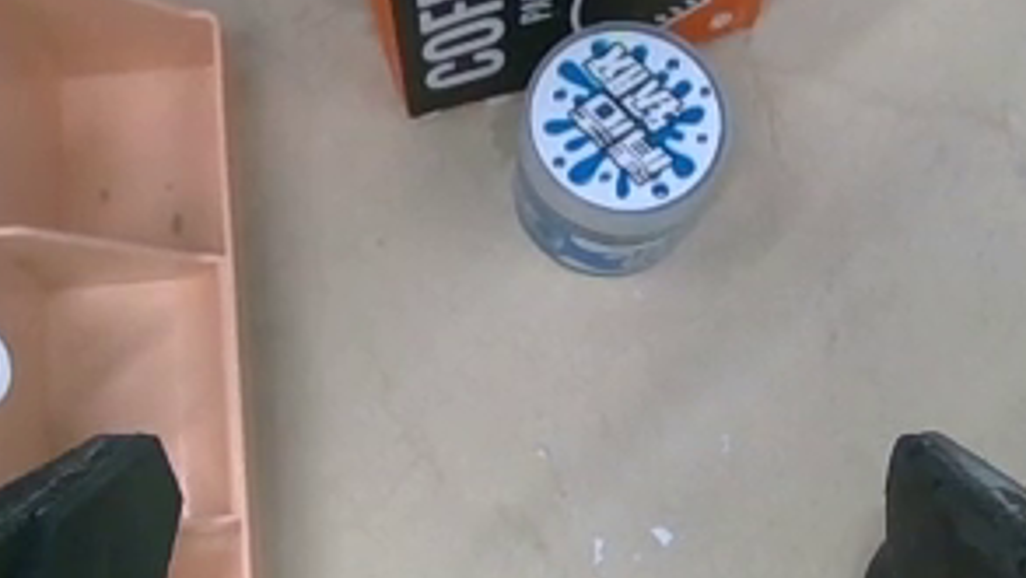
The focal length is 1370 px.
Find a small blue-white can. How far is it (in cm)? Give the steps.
Location: (625, 134)
Opposite edges: (524, 134), (718, 166)
Apparent size = sqrt((718 - 524)^2 + (166 - 134)^2) = 197 px
Real size ≈ 6.0 cm
Distance from the camera = focal length * real size / apparent size = 1370 * 6.0 / 197 = 41.7 cm
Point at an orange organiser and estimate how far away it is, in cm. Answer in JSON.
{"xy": [89, 257], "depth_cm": 40.2}
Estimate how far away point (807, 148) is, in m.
0.50
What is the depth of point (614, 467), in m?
0.46
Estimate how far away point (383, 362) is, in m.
0.46
